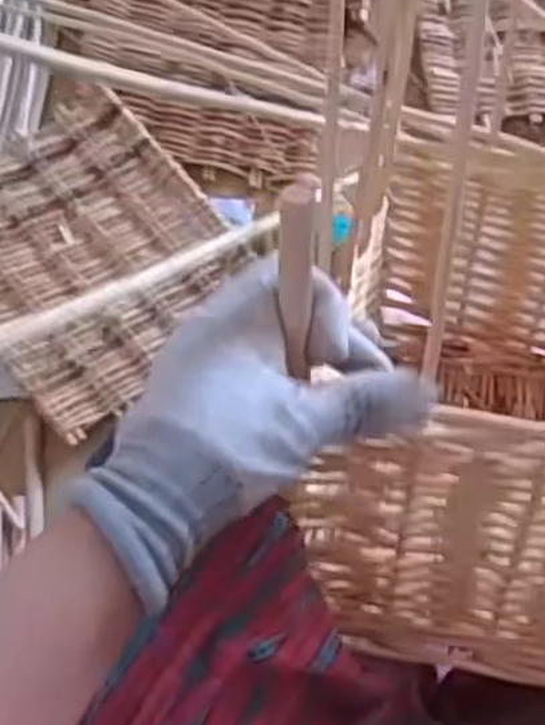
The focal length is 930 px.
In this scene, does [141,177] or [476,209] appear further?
[141,177]

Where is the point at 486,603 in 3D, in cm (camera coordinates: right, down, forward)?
(11.2, 12.7, 46.9)

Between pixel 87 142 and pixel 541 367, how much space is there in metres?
0.54

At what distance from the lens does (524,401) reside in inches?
27.02

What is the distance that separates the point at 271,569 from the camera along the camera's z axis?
0.44 metres

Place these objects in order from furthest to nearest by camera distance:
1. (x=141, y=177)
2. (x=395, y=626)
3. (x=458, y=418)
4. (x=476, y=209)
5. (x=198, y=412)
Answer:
(x=141, y=177)
(x=476, y=209)
(x=395, y=626)
(x=458, y=418)
(x=198, y=412)

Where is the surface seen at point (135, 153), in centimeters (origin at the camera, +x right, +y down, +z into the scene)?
(-13.2, -20.5, 97.2)

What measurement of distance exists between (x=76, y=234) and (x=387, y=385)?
63.0cm

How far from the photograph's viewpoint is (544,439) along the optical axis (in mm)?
392

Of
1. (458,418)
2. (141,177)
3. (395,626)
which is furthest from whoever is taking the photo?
(141,177)

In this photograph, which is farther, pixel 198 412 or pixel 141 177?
pixel 141 177

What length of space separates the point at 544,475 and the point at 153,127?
0.69m

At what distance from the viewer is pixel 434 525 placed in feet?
1.51

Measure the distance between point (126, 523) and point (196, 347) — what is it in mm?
77

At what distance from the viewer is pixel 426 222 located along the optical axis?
64.7cm

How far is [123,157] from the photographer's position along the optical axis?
0.97 m

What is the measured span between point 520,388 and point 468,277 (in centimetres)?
9.4

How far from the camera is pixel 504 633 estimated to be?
48.1 cm

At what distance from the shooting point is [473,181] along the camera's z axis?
62.4cm

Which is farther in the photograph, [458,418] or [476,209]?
[476,209]

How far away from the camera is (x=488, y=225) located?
2.093 feet

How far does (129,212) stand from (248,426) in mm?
639

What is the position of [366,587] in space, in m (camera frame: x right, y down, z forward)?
(0.050, 0.121, 0.485)
